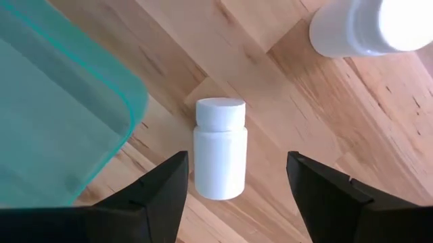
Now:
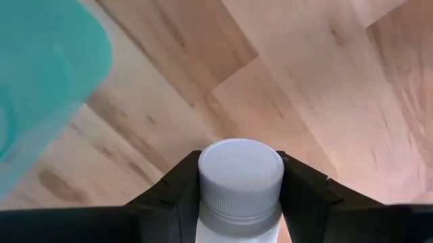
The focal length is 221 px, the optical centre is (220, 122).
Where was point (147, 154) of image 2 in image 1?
[144, 151]
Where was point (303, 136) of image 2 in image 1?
[248, 125]
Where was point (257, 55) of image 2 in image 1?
[207, 75]
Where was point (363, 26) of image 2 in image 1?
[264, 52]
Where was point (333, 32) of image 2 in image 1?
[249, 57]
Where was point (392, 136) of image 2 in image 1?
[306, 118]
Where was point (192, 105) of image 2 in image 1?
[171, 112]
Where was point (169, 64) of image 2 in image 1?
[154, 87]
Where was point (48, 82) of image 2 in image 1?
[76, 107]
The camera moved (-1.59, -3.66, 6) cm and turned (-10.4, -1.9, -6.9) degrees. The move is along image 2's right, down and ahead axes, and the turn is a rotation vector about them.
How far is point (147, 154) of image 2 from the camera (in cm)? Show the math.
In image 1: (144, 151)
Lens distortion: small
Without the rotation = (144, 151) rotated by (10.4, 1.9, 6.9) degrees = (152, 102)
Shift in y = 102 − 154 = -52 px
Pixels from centre = 102 − 122 = -20 px
Depth = (focal length × move down − pixels from centre × move ahead) ÷ shift = (221 × (-3.66) − (-20) × 6) ÷ (-52) = (-808.86 − (-120)) ÷ (-52) = -688.86 ÷ (-52) = 13.2 cm
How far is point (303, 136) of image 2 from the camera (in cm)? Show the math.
In image 1: (248, 125)
Lens distortion: small
Without the rotation = (248, 125) rotated by (10.4, 1.9, 6.9) degrees = (258, 88)
Shift in y = 88 − 136 = -48 px
Pixels from centre = 88 − 122 = -34 px
Depth = (focal length × move down − pixels from centre × move ahead) ÷ shift = (221 × (-3.66) − (-34) × 6) ÷ (-48) = (-808.86 − (-204)) ÷ (-48) = -604.86 ÷ (-48) = 12.6 cm
